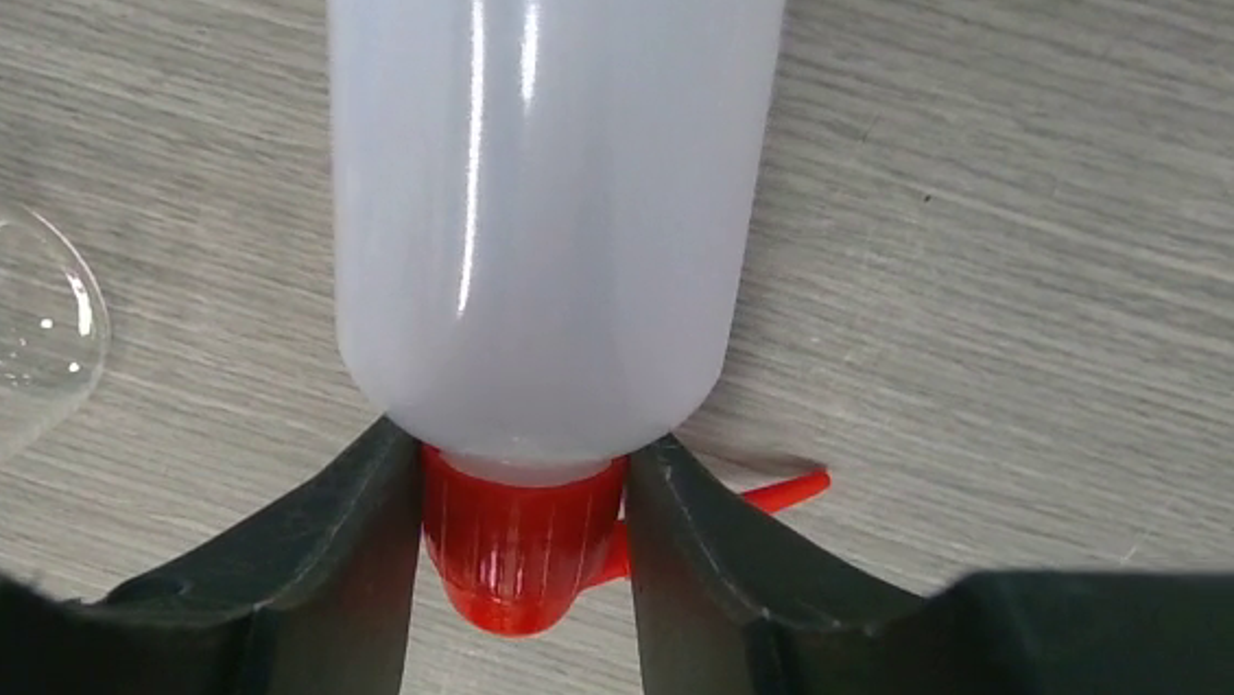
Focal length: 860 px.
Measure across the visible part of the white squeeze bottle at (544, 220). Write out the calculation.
True size ≈ 5.5 cm
Edges: (337, 220), (748, 220)
Apparent size = 748 - 337 = 411 px
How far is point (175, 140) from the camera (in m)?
0.16
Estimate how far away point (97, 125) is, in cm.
16.6
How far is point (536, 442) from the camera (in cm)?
11.5
